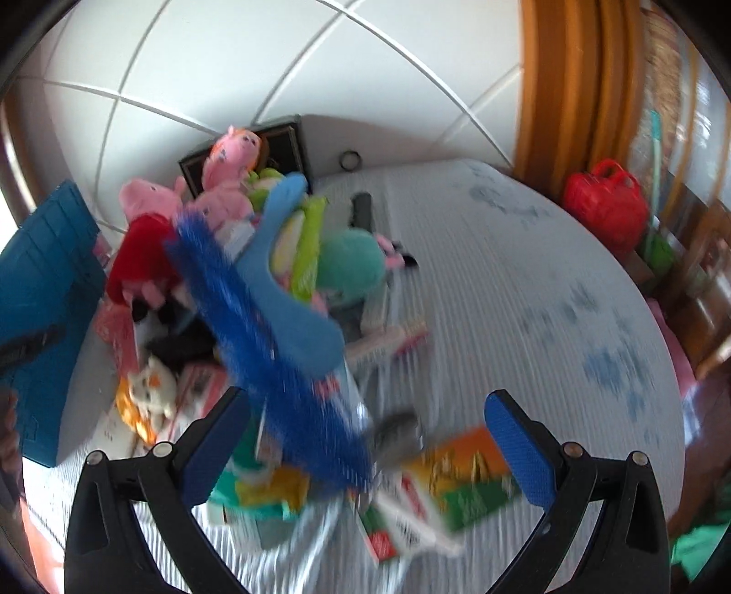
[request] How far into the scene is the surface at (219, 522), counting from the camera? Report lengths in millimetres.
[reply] 187 mm
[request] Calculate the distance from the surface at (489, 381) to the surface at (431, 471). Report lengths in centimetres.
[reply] 12.2 cm
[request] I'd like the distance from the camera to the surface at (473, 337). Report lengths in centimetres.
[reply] 32.0 cm
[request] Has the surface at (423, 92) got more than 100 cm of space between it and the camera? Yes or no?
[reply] No
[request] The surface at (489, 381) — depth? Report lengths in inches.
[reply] 11.1 in
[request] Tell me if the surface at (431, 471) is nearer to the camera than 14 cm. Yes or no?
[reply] No
